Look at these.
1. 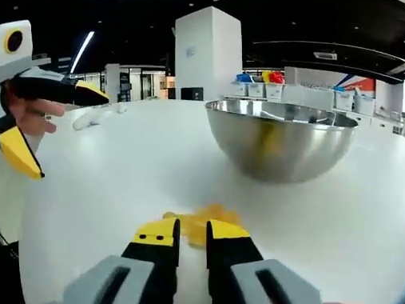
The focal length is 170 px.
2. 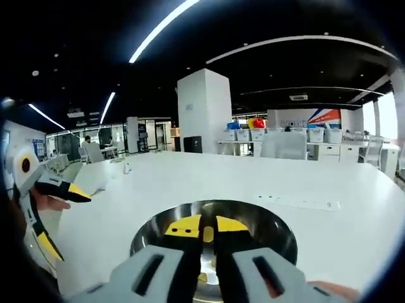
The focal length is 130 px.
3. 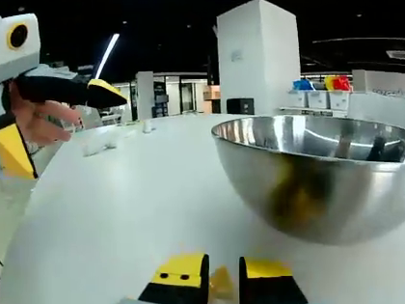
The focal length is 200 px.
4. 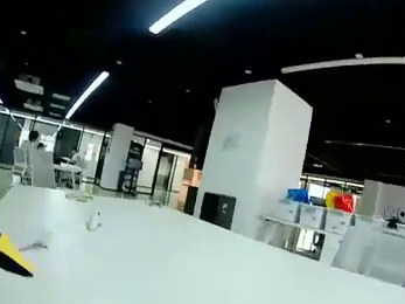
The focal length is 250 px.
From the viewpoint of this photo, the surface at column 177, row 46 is 315 cm away.
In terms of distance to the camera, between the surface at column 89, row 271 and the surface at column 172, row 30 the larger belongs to the surface at column 172, row 30.
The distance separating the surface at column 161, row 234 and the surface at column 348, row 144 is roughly 491 cm.
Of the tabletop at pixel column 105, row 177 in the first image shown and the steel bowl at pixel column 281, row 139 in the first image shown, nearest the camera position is the steel bowl.
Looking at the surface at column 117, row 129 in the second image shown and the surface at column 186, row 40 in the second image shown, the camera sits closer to the surface at column 186, row 40 in the second image shown.
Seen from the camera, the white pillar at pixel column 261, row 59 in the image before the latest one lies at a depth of 260 cm.
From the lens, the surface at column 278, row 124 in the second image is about 726 cm away.
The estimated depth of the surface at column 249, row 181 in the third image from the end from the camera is 54 cm.
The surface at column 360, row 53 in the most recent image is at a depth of 206 cm.
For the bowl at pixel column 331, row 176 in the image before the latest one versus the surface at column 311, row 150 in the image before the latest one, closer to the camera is the bowl at pixel column 331, row 176 in the image before the latest one.
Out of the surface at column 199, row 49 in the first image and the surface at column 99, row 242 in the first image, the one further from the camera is the surface at column 199, row 49 in the first image.
